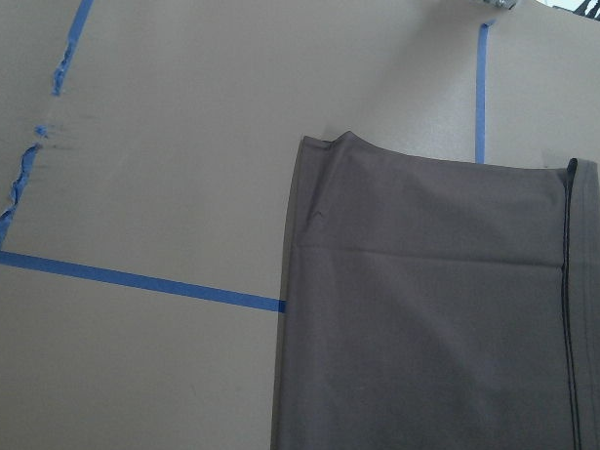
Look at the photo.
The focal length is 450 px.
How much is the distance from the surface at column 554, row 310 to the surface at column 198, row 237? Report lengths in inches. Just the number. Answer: 12.8
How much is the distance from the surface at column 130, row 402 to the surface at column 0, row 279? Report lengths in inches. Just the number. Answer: 5.3
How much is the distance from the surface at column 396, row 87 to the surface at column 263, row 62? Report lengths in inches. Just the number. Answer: 5.3
